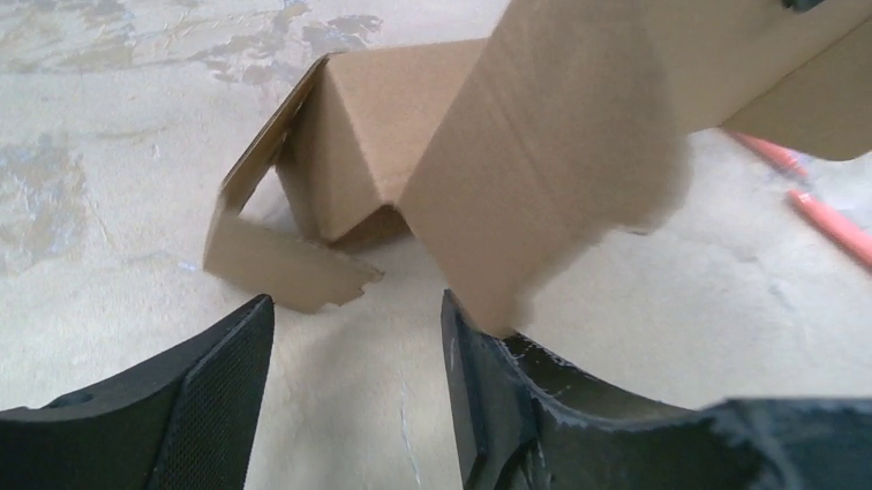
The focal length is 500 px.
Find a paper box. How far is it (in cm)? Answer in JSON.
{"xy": [496, 143], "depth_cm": 9.7}
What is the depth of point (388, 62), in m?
0.154
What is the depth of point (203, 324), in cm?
20.0
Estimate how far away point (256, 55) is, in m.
0.309
